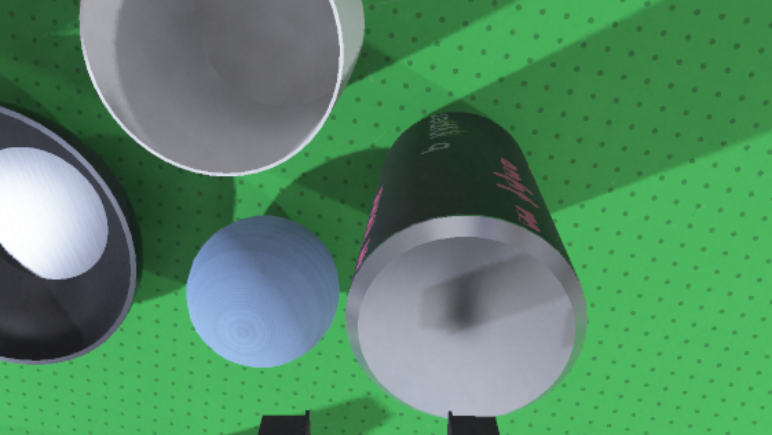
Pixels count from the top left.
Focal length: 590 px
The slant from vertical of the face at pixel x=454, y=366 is 90°.
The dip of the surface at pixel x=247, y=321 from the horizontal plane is 9°.
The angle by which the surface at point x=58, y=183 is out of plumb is 90°.
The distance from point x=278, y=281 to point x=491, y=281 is 4.2 inches.
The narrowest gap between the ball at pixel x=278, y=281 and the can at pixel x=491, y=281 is 1.1 inches.
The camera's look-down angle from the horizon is 66°.
